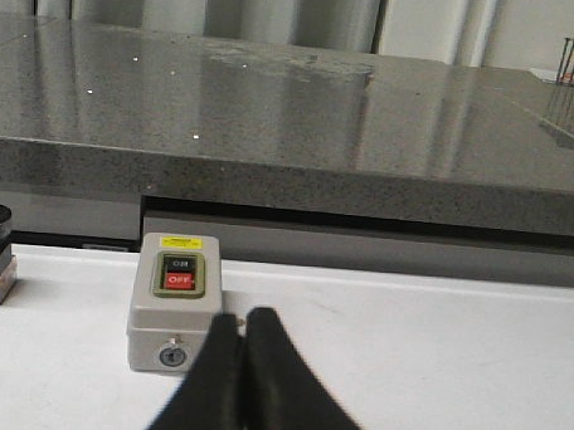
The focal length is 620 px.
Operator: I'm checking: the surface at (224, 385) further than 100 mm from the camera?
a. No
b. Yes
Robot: a
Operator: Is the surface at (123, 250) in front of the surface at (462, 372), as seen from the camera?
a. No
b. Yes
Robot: a
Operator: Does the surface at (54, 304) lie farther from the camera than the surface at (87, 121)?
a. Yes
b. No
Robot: b
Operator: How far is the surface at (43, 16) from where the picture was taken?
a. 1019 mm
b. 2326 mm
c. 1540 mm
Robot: a
